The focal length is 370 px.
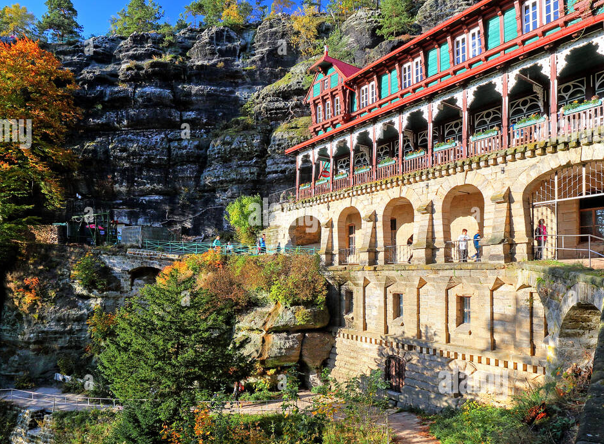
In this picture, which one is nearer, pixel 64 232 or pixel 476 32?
pixel 476 32

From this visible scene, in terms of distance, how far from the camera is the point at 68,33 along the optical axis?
160 feet

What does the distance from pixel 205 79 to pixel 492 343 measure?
121 feet

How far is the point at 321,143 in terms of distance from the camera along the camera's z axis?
95.0 ft

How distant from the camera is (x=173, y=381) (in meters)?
12.7

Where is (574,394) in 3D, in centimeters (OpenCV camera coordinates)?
(516, 328, 713)

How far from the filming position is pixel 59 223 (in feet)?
91.5

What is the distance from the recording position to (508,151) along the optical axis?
16.6 m

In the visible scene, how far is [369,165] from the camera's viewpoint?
88.3ft

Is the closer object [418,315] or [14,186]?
[418,315]

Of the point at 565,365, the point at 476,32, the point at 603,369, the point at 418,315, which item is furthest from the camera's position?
the point at 476,32

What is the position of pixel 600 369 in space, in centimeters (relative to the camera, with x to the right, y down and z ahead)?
(362, 180, 460)

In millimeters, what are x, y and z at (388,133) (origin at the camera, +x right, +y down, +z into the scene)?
(5746, -5868, 25761)

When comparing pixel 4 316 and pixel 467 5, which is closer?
pixel 4 316

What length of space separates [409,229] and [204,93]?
1044 inches

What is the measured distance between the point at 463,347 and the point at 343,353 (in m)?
6.30

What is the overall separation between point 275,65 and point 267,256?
87.8ft

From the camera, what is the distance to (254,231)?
30859 millimetres

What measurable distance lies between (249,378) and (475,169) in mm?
15031

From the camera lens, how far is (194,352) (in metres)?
13.2

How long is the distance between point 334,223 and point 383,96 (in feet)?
32.4

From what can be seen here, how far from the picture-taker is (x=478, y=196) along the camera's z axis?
20383 mm

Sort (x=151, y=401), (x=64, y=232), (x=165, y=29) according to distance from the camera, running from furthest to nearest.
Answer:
(x=165, y=29) → (x=64, y=232) → (x=151, y=401)
